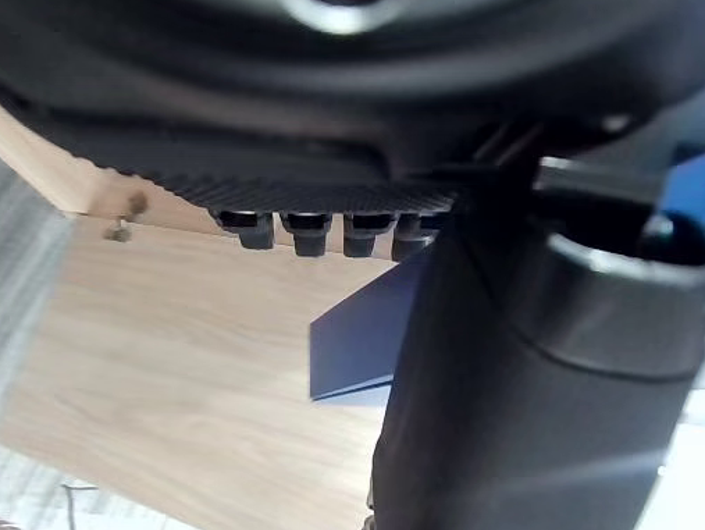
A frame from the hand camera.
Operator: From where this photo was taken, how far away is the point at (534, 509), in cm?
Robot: 4.8 cm
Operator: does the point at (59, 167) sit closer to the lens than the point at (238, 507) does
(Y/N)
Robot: N
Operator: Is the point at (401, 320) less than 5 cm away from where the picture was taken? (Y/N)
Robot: N
